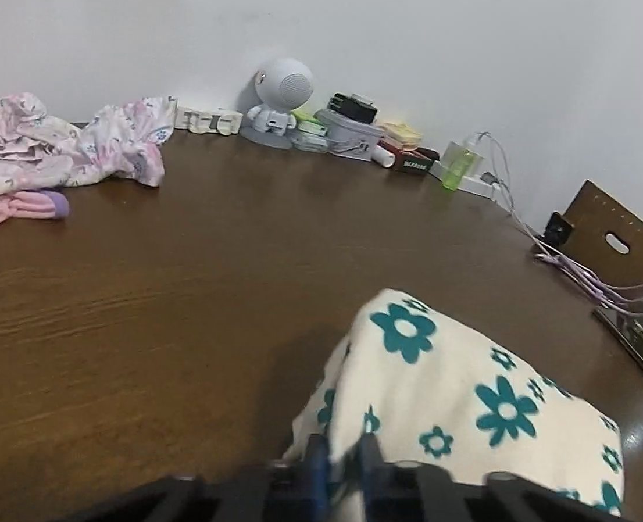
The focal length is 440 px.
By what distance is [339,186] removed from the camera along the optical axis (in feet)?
1.853

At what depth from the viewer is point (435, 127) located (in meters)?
0.930

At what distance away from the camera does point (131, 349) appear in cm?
20.0

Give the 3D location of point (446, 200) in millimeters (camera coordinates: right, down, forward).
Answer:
(214, -109, 728)

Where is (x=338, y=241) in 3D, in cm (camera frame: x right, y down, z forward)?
(1.6, -1.8, 40.1)

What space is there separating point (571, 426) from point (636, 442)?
24.6 centimetres

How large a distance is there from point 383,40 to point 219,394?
71.3 cm

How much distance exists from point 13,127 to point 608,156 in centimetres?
161.5

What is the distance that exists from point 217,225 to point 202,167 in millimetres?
138

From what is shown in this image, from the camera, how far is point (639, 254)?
1.025 metres

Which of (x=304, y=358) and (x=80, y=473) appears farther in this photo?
(x=304, y=358)

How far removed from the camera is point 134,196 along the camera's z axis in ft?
1.126

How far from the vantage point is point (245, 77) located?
0.610 m

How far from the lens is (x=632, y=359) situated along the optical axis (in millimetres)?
483

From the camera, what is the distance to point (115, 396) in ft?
0.565

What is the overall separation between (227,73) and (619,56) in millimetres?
1223

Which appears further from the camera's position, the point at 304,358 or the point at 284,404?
the point at 304,358

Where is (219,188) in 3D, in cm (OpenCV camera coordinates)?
(-10.0, -7.3, 41.6)

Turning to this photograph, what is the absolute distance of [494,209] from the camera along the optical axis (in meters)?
0.859

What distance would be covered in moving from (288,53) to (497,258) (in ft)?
1.447

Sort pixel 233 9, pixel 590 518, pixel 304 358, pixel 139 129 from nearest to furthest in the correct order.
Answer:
pixel 590 518 < pixel 304 358 < pixel 139 129 < pixel 233 9

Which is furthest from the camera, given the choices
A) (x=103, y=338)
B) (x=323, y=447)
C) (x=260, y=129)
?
(x=260, y=129)
